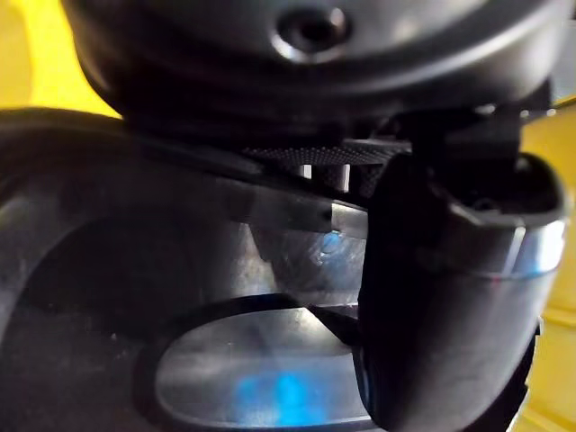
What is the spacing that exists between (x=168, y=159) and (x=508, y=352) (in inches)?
3.63

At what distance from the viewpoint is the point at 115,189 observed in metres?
0.077

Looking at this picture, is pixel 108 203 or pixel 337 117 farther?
pixel 108 203

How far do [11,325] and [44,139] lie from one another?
0.061m

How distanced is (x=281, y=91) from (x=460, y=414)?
0.079 metres

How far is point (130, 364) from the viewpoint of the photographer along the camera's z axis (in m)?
0.100

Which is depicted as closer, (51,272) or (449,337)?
(449,337)

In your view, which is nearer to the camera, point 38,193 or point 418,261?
point 418,261

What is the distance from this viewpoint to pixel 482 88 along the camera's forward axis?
4.8cm

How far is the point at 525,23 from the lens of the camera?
4.1 cm

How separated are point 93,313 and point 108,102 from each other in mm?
68

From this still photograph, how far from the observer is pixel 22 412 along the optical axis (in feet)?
0.305

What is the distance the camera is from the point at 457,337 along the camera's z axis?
0.054m

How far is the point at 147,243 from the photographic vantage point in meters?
0.084

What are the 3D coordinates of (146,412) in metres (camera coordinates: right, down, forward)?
(-0.064, 0.074, 0.111)

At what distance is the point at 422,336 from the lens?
0.186 ft

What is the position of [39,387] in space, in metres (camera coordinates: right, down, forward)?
(-0.092, 0.055, 0.092)

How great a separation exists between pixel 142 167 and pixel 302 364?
9.4 centimetres

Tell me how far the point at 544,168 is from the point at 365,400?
6.9cm

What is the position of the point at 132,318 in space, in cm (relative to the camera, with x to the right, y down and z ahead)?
(-5.8, 3.0, 9.3)

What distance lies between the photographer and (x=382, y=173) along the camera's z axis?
2.50 inches
